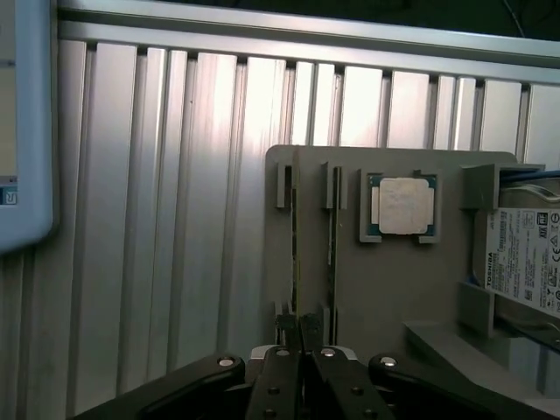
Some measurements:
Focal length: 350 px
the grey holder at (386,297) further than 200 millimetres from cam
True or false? True
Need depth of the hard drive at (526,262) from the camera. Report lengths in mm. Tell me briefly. The estimated depth of the hard drive at (526,262) from the camera is 218 millimetres.
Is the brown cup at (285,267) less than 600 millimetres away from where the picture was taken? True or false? I can't see the brown cup here.
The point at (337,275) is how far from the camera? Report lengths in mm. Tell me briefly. Along the camera's viewing axis, the point at (337,275) is 275 millimetres out.
